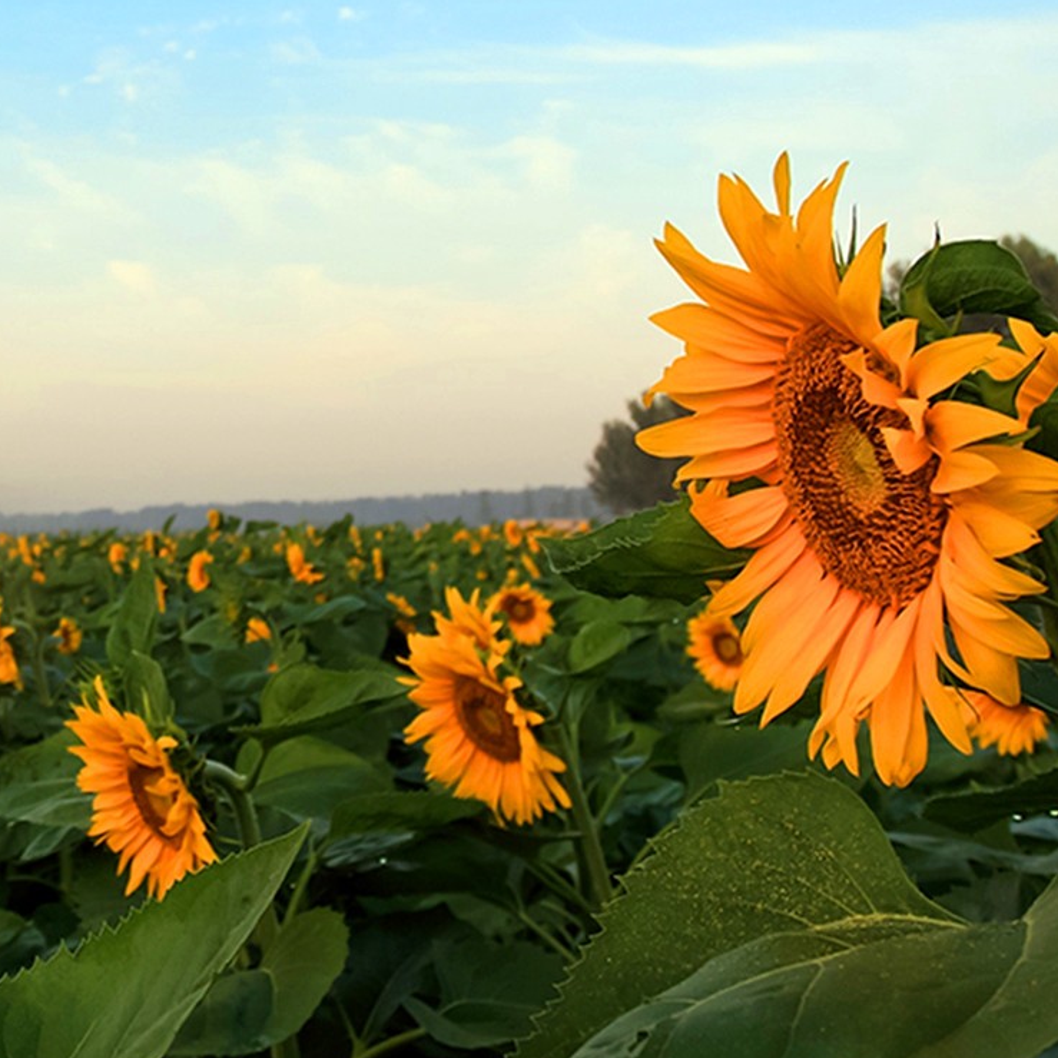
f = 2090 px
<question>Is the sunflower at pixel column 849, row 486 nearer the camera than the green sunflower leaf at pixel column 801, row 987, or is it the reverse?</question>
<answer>the green sunflower leaf</answer>
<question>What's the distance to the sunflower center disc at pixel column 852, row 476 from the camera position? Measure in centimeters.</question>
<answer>roughly 72.3 centimeters</answer>
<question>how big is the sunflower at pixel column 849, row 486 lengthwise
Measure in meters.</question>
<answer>roughly 0.212 meters</answer>
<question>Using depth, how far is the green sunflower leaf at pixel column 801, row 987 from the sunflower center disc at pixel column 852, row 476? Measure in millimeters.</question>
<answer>roughly 239 millimeters</answer>
